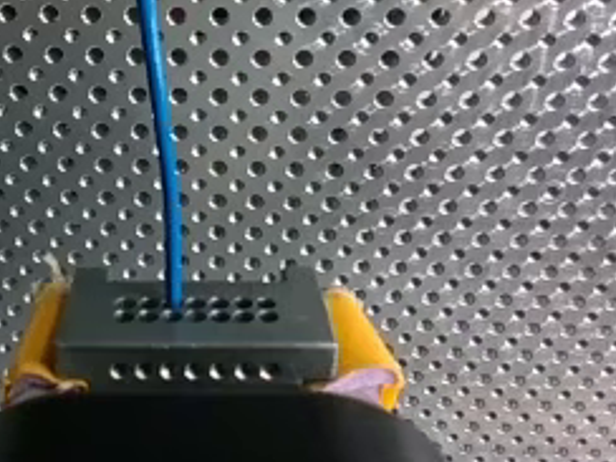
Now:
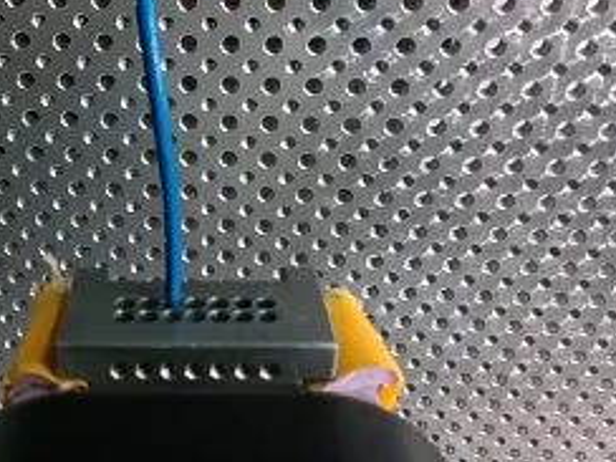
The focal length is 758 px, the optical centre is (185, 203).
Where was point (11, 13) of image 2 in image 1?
out of view
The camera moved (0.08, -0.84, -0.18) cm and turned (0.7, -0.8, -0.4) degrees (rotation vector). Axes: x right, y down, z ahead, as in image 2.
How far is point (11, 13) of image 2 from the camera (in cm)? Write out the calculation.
In image 1: out of view, so can't triangulate
Estimated depth ≈ 35.7 cm
